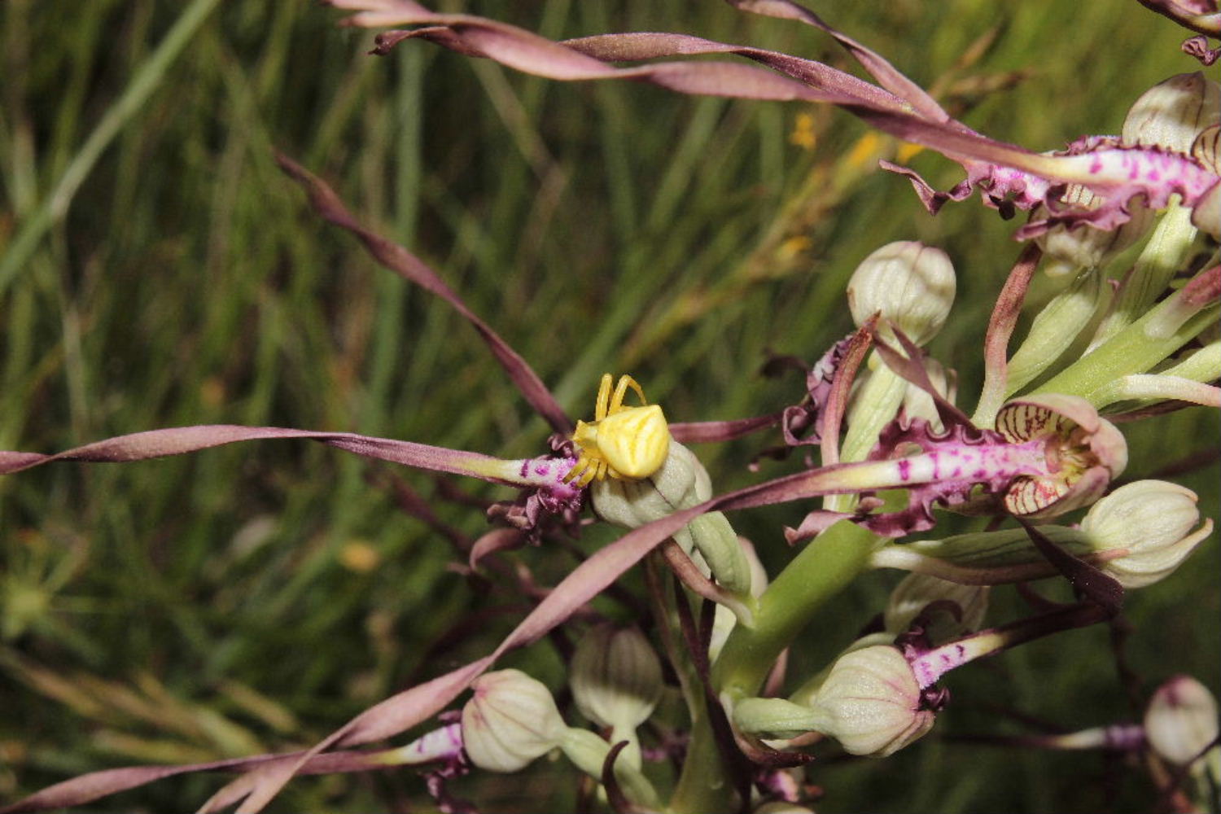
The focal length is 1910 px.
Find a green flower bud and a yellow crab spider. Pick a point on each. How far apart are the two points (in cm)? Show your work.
Green flower bud: at (851, 706), depth ≈ 13.2 cm
Yellow crab spider: at (619, 437), depth ≈ 12.8 cm
Gap across the image ≈ 2.5 cm
Depth gap = 13.2 − 12.8 = 0.4 cm
Straight-line distance = √(gap across the image² + depth gap²) = √(2.5² + 0.4²) = 2.5 cm
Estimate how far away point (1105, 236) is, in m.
0.128
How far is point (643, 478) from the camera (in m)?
0.131
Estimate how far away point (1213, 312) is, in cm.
12.8
